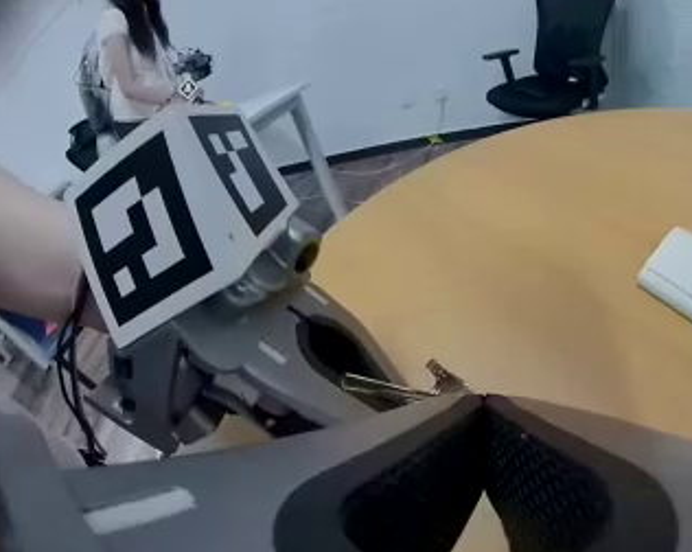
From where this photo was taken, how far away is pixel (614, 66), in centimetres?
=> 121.2 centimetres
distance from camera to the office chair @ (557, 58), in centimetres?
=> 125.3 centimetres
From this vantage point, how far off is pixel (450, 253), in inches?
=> 11.5 inches
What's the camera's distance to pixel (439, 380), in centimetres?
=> 20.8 centimetres
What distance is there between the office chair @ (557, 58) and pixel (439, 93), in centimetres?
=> 84.2 centimetres
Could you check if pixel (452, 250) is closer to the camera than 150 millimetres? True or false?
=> false
